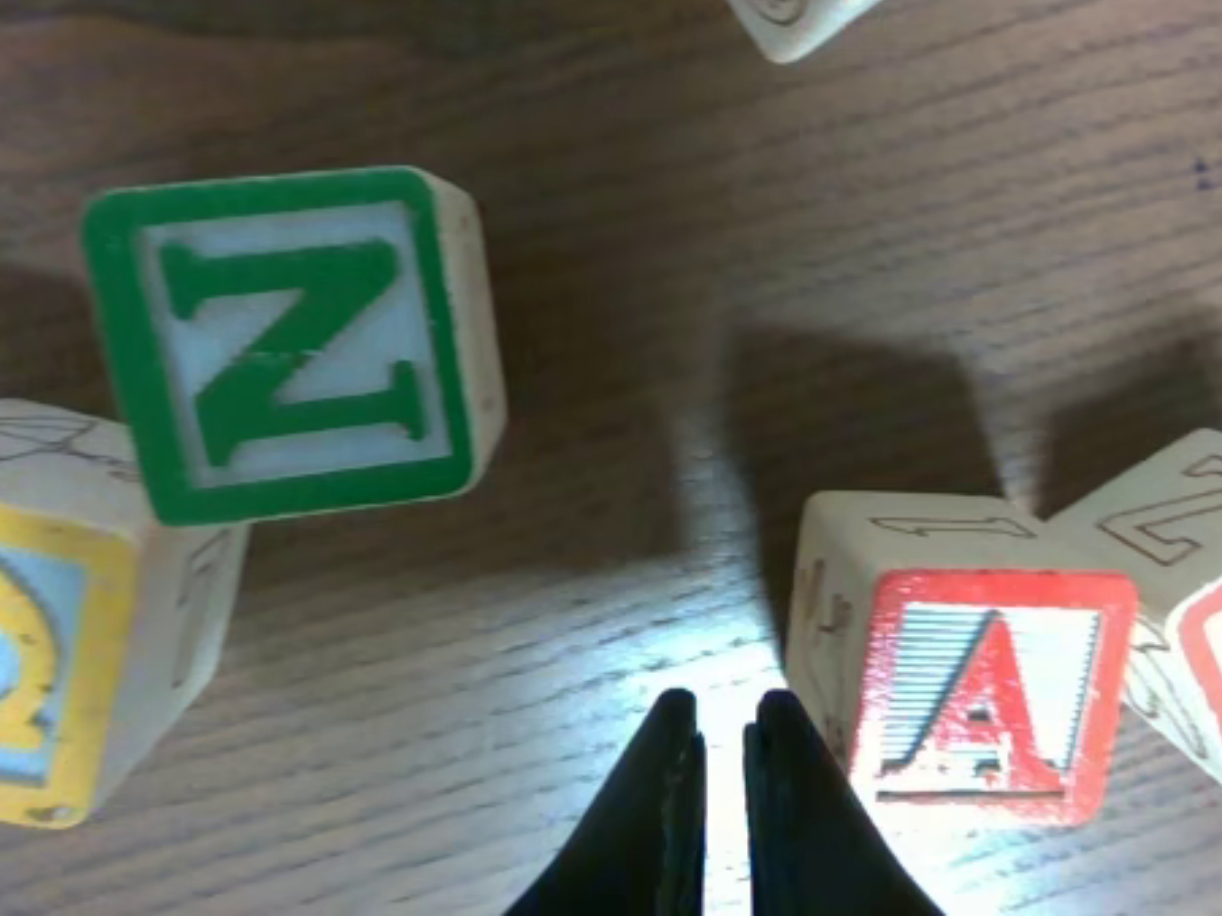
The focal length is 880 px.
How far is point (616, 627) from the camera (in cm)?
11.7
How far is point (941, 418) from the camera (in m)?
0.12
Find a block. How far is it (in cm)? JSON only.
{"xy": [288, 288], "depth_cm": 7.5}
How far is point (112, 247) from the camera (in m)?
0.07
